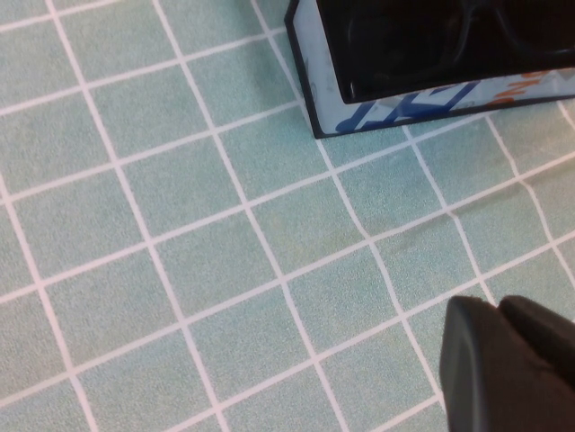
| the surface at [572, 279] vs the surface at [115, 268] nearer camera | The surface at [115, 268] |
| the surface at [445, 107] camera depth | 278 millimeters |
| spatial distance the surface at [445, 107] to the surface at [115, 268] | 179 millimeters |
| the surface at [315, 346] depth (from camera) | 247 millimeters |
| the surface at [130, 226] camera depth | 244 millimeters |
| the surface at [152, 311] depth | 237 millimeters |
